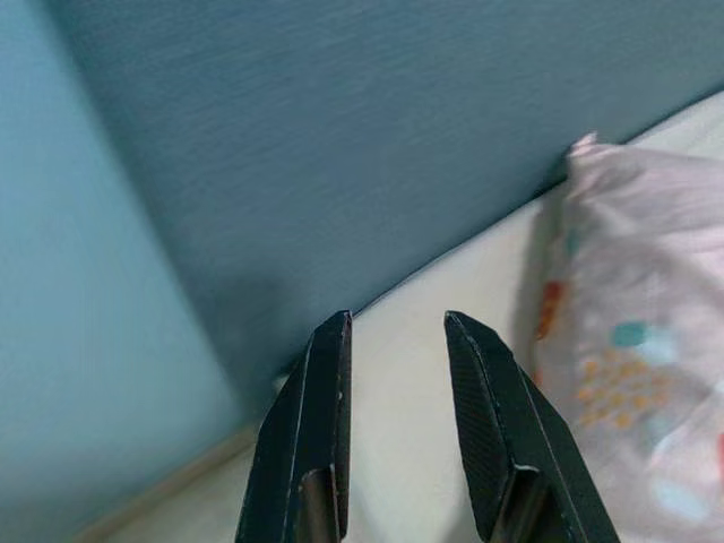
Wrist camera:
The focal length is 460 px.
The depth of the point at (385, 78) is 21.4 cm.
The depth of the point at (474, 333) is 9.7 cm.
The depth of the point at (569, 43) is 26.9 cm.
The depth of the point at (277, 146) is 20.9 cm.
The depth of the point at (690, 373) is 25.4 cm.
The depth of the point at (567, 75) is 29.1 cm.
